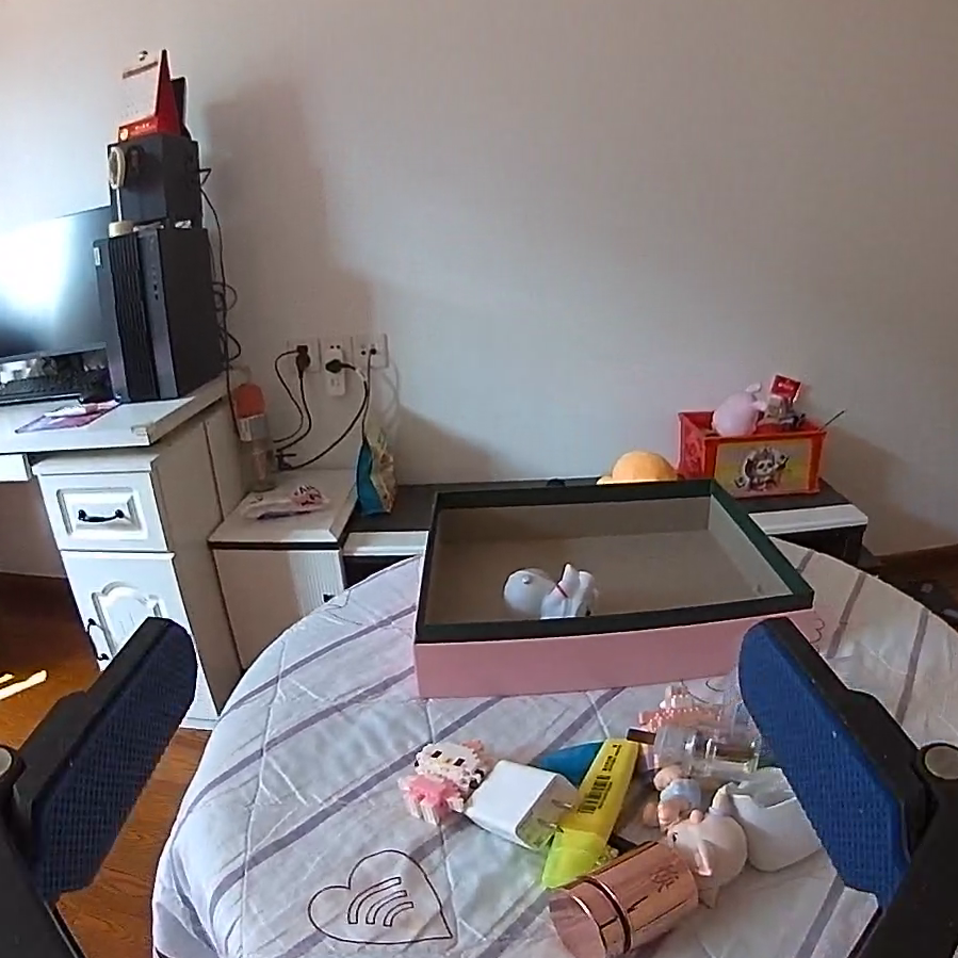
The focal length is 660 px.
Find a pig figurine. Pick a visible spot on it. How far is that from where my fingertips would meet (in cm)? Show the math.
Where the fingertips would meet: at (460, 603), depth ≈ 13.1 cm
Pig figurine: at (533, 595), depth ≈ 47.0 cm
Forward = object depth - fingertip depth = 47.0 - 13.1 = 33.9 cm
Right of the fingertips ≈ 5.2 cm
Down from the fingertips ≈ 8.4 cm
Straight-line distance = √(forward² + right² + down²) = √(33.9² + 5.2² + 8.4²) = 35.3 cm
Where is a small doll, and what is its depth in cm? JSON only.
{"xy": [444, 777], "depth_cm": 32.4}
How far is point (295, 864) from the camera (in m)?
0.28
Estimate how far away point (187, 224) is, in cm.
137.6
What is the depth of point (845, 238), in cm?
148.7
